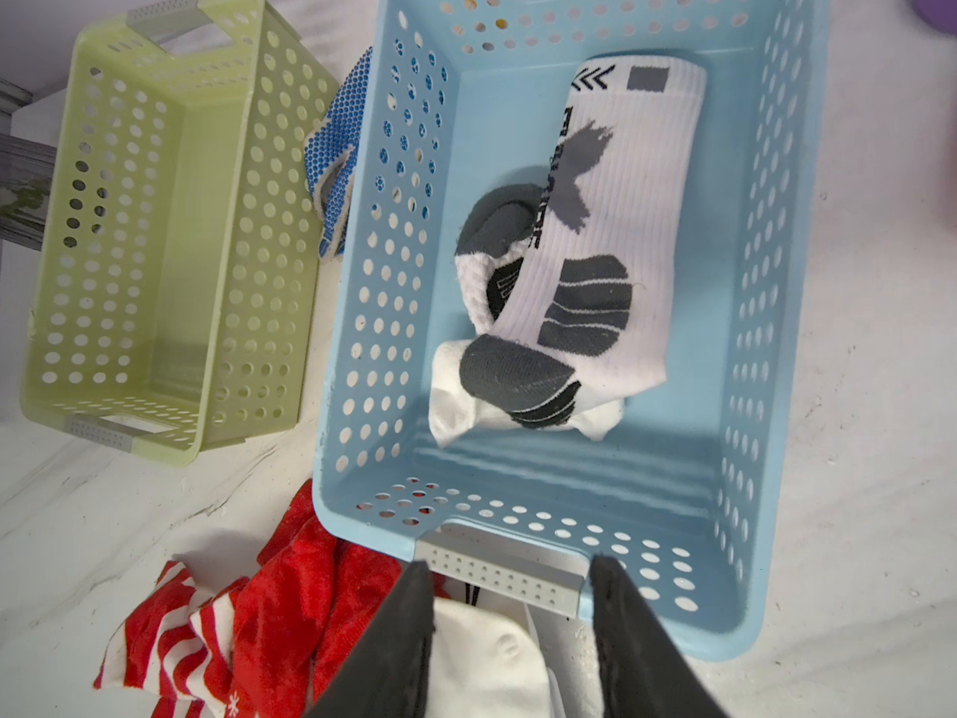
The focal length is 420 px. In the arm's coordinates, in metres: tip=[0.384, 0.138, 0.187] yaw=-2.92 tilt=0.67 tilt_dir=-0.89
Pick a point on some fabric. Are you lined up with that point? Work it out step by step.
Fabric: pixel (459, 412)
Going straight down, the gripper lands at: (604, 471)
Gap right in the picture: about -0.082 m
Gap up in the picture: about 0.032 m
Picture right, in the arm's axes = (cos(yaw), sin(yaw)) = (cos(-2.92), sin(-2.92)) = (-0.976, -0.220)
Picture up, in the arm's axes = (-sin(yaw), cos(yaw)) = (0.220, -0.976)
Move = gap right * picture right + gap up * picture up = -0.082 * (-0.976, -0.220) + 0.032 * (0.220, -0.976) = (0.087, -0.013) m
New position = tip + move = (0.384, 0.138) + (0.087, -0.013) = (0.471, 0.125) m
Length of the move = sqrt(0.087^2 + (-0.013)^2) = 0.088 m
Lined up (within 0.02 m)? 0.088 >= 0.02, so no
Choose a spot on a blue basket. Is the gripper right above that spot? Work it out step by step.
Blue basket: pixel (662, 496)
Going straight down, the gripper lands at: (604, 471)
Gap right in the picture: about 0.033 m
Gap up in the picture: about -0.012 m
Picture right, in the arm's axes = (cos(yaw), sin(yaw)) = (cos(-2.92), sin(-2.92)) = (-0.976, -0.220)
Picture up, in the arm's axes = (-sin(yaw), cos(yaw)) = (0.220, -0.976)
Move = gap right * picture right + gap up * picture up = 0.033 * (-0.976, -0.220) + (-0.012) * (0.220, -0.976) = (-0.035, 0.004) m
New position = tip + move = (0.384, 0.138) + (-0.035, 0.004) = (0.349, 0.142) m
Length of the move = sqrt((-0.035)^2 + 0.004^2) = 0.035 m
Lined up (within 0.02 m)? 0.035 >= 0.02, so no
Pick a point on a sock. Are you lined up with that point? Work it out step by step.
Sock: pixel (571, 350)
Going straight down, the gripper lands at: (604, 471)
Gap right in the picture: about -0.005 m
Gap up in the picture: about 0.061 m
Picture right, in the arm's axes = (cos(yaw), sin(yaw)) = (cos(-2.92), sin(-2.92)) = (-0.976, -0.220)
Picture up, in the arm's axes = (-sin(yaw), cos(yaw)) = (0.220, -0.976)
Move = gap right * picture right + gap up * picture up = -0.005 * (-0.976, -0.220) + 0.061 * (0.220, -0.976) = (0.018, -0.058) m
New position = tip + move = (0.384, 0.138) + (0.018, -0.058) = (0.402, 0.080) m
Length of the move = sqrt(0.018^2 + (-0.058)^2) = 0.061 m
Lined up (within 0.02 m)? 0.061 >= 0.02, so no
